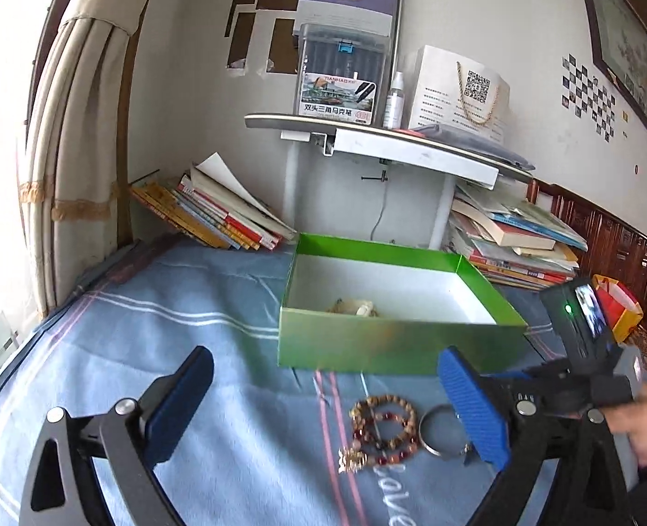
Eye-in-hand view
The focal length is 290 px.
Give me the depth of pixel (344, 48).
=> 14.7 inches
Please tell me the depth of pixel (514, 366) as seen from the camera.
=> 11.6 inches
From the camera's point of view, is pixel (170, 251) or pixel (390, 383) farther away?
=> Pixel (170, 251)
